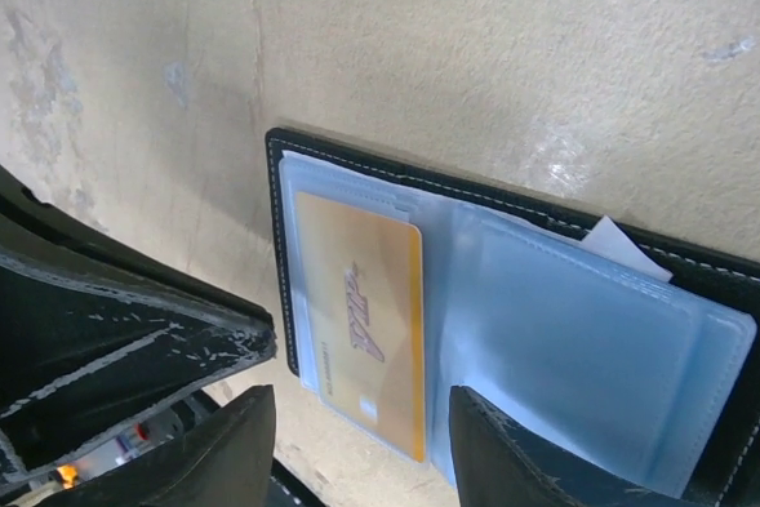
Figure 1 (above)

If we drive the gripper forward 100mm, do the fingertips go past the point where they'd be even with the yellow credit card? yes
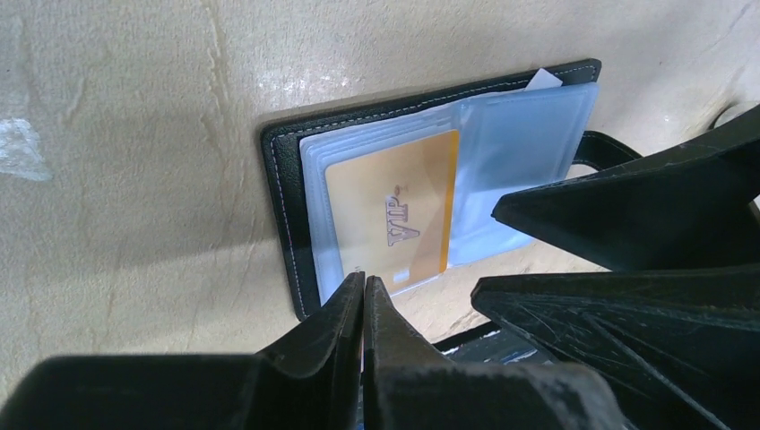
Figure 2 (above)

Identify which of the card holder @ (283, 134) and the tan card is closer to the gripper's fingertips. tan card
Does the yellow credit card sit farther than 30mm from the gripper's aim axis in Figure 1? no
